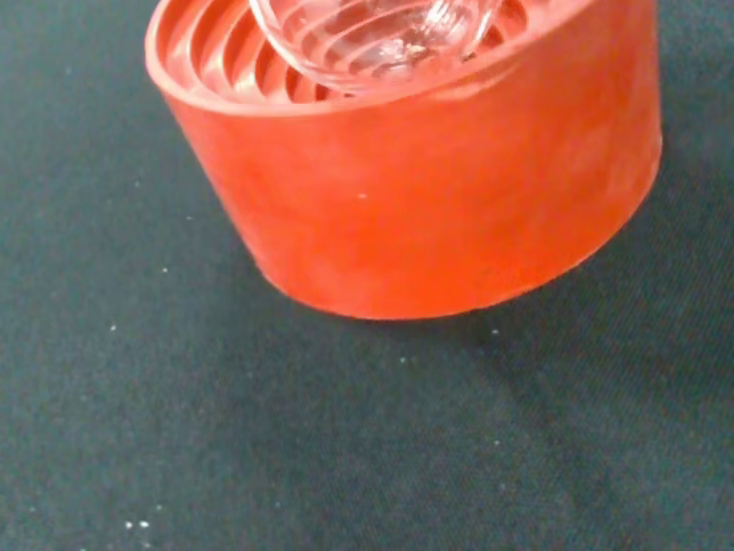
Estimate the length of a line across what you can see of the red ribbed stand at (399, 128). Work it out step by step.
Physical size ≈ 8.4 cm
Opposite edges: (203, 164), (657, 83)
Size in pixels = √((657 − 203)² + (164 − 83)²) = 461 px
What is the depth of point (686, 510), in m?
0.114
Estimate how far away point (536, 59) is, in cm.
12.0
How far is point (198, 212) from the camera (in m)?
0.197
